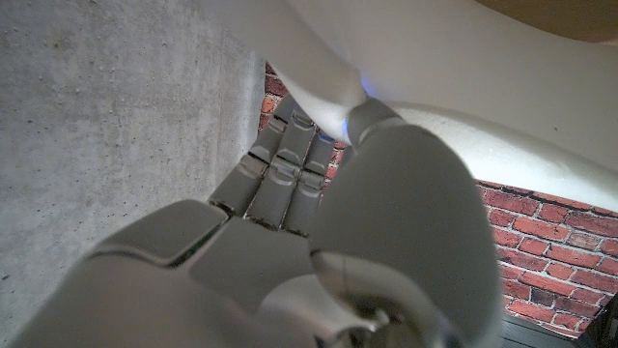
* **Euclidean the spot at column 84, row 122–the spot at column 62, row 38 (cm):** 12.3
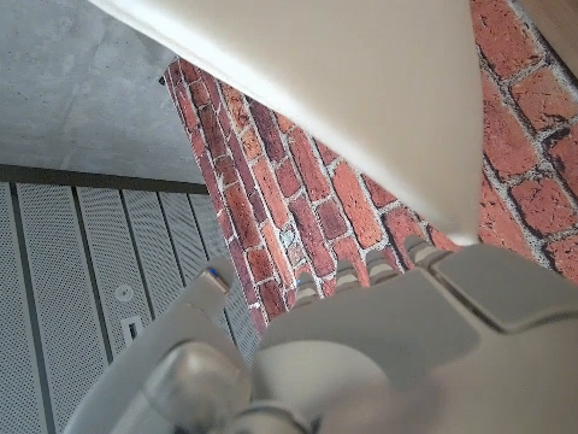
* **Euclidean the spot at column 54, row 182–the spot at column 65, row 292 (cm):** 46.9
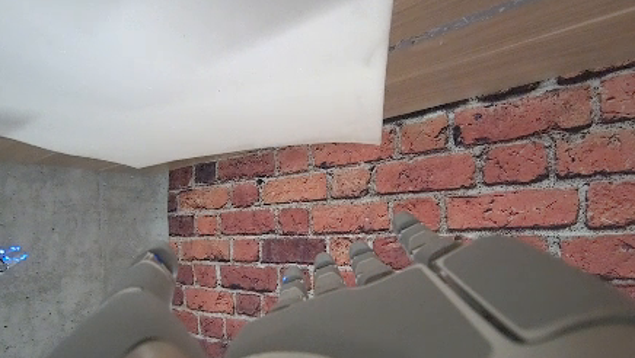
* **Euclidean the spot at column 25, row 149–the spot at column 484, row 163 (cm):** 88.3
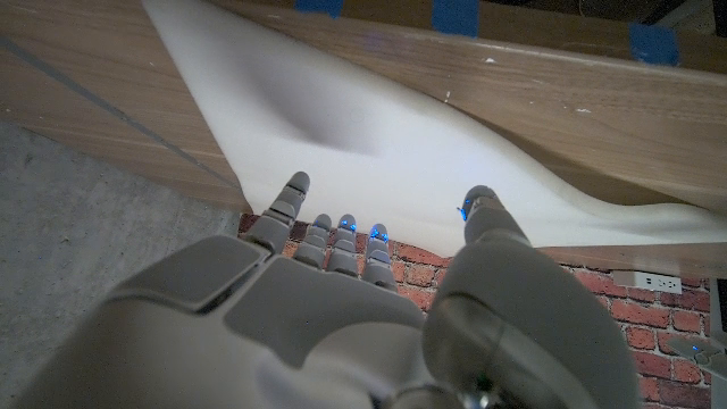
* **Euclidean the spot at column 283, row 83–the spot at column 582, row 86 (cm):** 17.6
